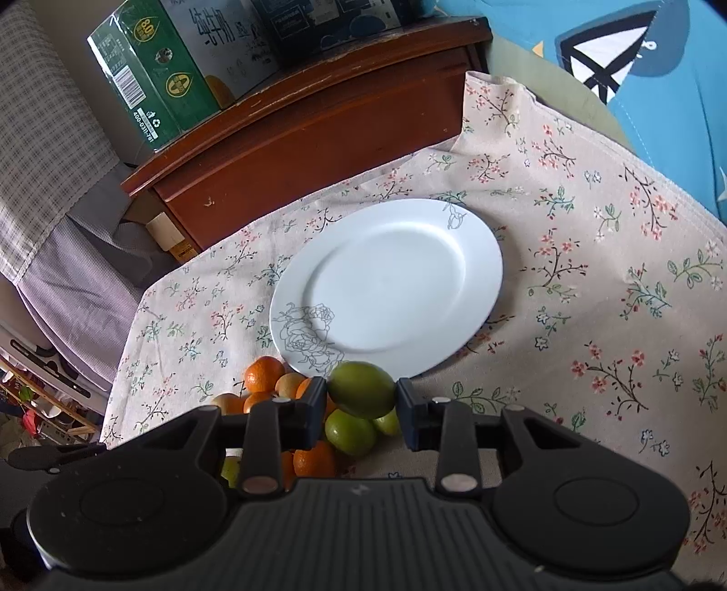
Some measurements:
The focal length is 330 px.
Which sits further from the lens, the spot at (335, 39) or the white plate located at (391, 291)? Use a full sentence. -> Of the white plate located at (391, 291) and the spot at (335, 39), the camera is farther from the spot at (335, 39).
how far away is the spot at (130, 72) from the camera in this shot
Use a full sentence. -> From the viewpoint of this photo, the spot at (130, 72) is 25.2 centimetres away.
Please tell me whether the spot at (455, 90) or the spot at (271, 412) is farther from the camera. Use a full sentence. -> Of the pair the spot at (455, 90) and the spot at (271, 412), the one farther out is the spot at (455, 90).
